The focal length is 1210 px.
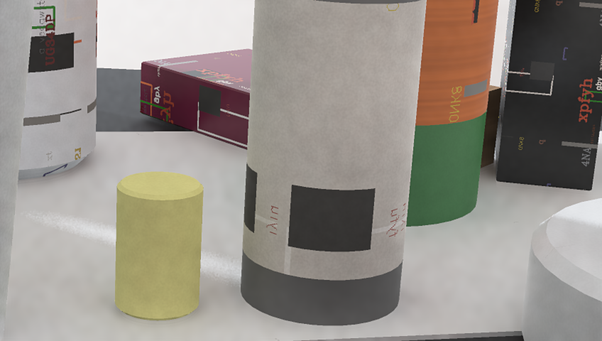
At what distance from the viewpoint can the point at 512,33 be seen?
1.670 feet

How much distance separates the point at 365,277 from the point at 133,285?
0.231 feet

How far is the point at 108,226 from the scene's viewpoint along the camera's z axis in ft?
1.452

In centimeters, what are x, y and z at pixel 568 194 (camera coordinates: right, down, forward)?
(11.4, 1.0, 51.6)

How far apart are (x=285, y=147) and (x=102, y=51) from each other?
2999 mm

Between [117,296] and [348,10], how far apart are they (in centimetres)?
11.2

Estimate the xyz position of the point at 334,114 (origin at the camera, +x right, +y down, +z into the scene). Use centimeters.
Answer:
(1.0, -1.6, 35.0)

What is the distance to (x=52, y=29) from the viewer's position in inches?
18.64

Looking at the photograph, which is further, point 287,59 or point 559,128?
point 559,128

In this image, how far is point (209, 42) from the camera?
10.690ft

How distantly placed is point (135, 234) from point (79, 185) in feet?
0.447

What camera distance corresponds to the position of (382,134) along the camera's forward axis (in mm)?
356

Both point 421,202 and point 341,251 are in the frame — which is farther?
point 421,202

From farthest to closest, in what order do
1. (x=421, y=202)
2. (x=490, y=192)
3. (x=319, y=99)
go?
(x=490, y=192) > (x=421, y=202) > (x=319, y=99)

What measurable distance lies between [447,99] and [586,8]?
0.089 meters

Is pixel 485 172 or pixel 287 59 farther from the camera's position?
pixel 485 172

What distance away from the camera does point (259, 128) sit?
36.4cm

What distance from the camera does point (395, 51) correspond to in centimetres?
35.0

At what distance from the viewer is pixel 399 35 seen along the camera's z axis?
0.349 metres

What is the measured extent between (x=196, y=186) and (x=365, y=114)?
0.183 ft

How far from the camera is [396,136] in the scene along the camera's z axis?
360mm

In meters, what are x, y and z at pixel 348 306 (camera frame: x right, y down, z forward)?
(0.015, 0.041, 0.368)

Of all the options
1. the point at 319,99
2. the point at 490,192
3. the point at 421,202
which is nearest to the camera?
the point at 319,99
